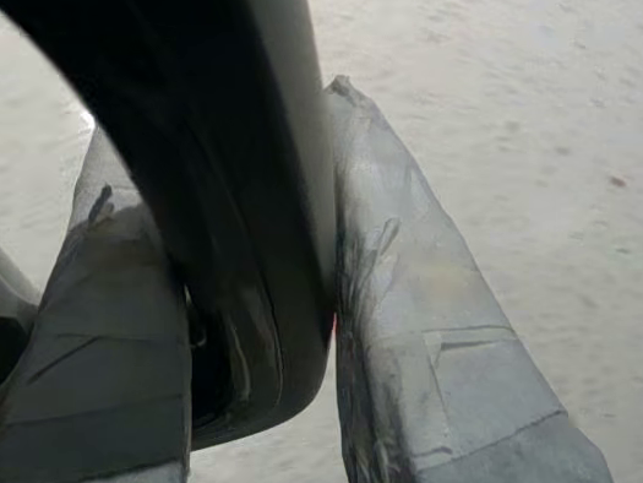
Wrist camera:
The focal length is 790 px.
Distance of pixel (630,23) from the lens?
about 34 centimeters
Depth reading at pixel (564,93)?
about 32 centimeters
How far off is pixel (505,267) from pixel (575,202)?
about 4 centimeters
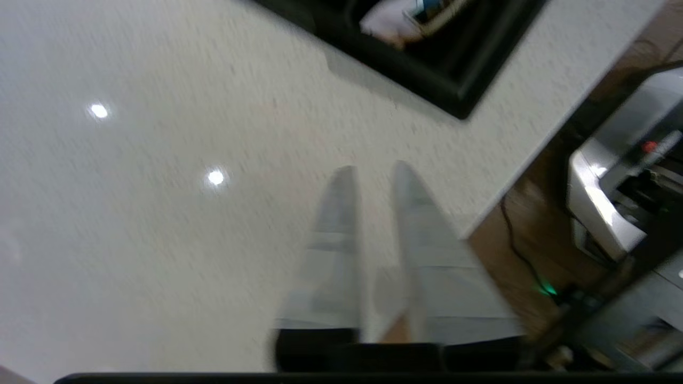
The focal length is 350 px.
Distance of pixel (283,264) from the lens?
about 36 centimeters
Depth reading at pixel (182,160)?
about 34 centimeters
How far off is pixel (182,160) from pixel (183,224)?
about 7 centimeters
